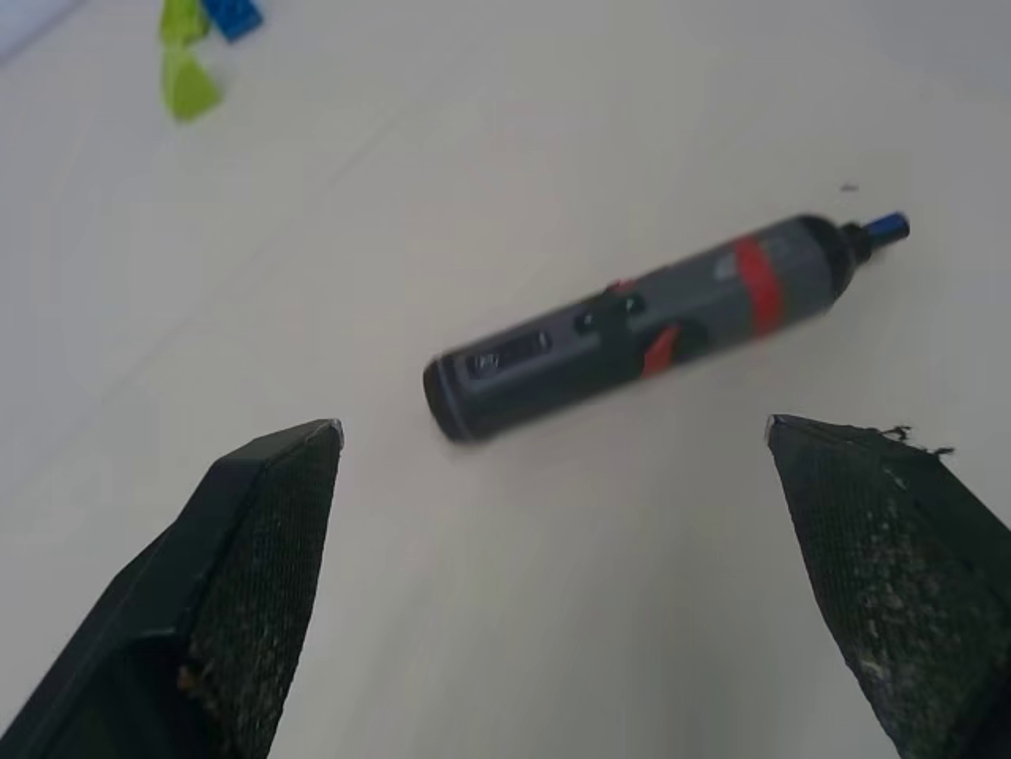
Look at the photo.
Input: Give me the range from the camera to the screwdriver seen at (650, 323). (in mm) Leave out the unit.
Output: 202
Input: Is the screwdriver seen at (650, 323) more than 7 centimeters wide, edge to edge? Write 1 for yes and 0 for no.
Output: 0
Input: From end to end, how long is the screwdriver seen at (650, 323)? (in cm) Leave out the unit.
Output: 17.1
